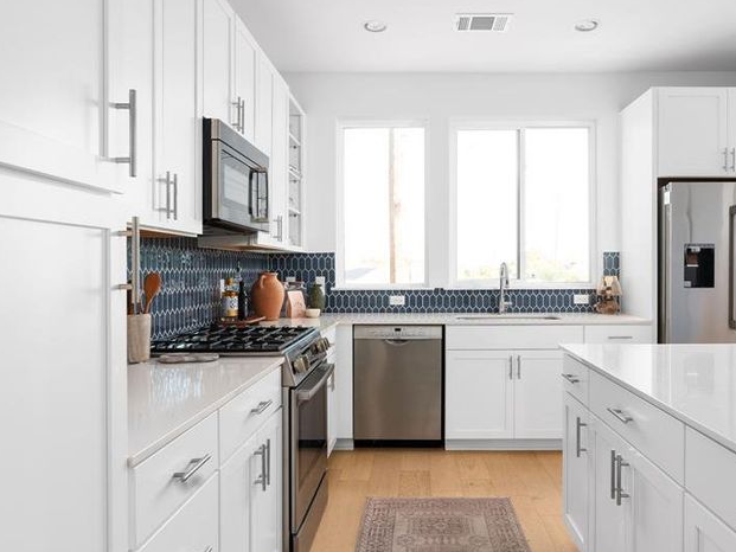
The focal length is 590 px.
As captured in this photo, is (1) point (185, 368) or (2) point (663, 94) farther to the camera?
(2) point (663, 94)

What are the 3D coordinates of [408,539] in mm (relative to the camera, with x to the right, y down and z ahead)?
(186, 1182, 2624)

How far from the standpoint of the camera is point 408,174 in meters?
4.50

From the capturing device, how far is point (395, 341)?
12.8 feet

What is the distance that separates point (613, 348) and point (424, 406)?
1848 millimetres

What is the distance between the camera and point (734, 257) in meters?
3.44

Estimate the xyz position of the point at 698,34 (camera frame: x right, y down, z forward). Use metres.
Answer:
(2.08, -1.52, 3.48)

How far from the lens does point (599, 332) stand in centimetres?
369

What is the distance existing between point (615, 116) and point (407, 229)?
1798 mm

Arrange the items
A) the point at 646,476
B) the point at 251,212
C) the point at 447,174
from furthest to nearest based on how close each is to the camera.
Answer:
the point at 447,174 → the point at 251,212 → the point at 646,476

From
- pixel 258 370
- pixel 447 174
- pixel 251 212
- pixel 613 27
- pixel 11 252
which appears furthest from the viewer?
pixel 447 174

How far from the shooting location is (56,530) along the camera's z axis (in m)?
0.88

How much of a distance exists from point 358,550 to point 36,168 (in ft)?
7.26

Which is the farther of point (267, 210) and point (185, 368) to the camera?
point (267, 210)

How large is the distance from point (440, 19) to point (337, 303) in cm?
214

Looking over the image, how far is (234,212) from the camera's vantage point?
2.44 m

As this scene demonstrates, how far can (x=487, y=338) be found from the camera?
383cm

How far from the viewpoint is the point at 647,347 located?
2198 millimetres

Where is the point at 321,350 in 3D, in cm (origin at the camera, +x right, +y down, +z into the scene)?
(-21, 35, 282)

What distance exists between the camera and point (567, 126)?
14.3ft

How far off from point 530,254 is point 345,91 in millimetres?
1866

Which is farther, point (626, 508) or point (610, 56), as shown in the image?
point (610, 56)

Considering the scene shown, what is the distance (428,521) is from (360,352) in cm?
136
